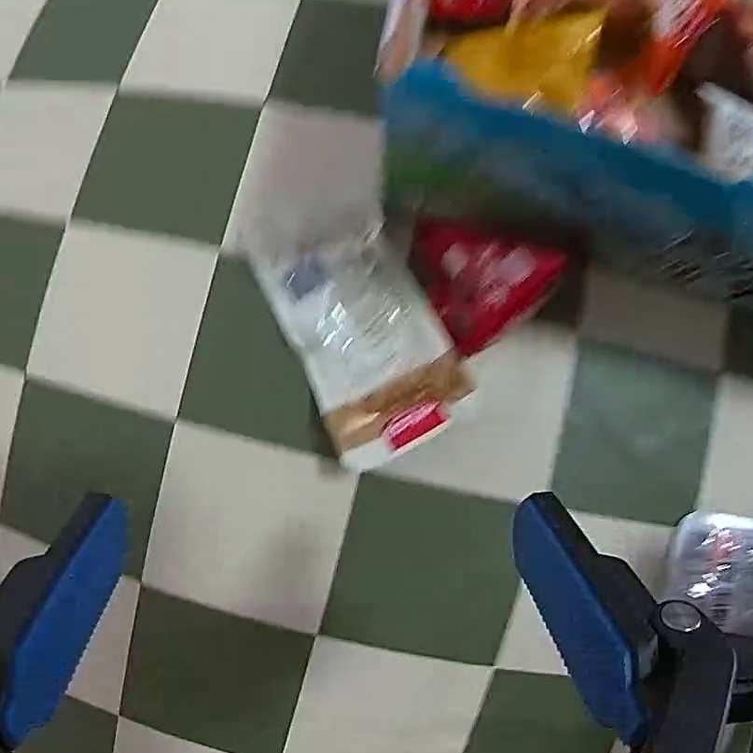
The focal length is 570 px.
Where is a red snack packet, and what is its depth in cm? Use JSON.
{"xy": [481, 282], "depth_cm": 20.2}
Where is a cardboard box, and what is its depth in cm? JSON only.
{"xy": [652, 197], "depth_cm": 14.2}
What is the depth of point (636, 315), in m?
0.22
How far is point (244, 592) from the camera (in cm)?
21.3
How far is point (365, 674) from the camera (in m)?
0.20
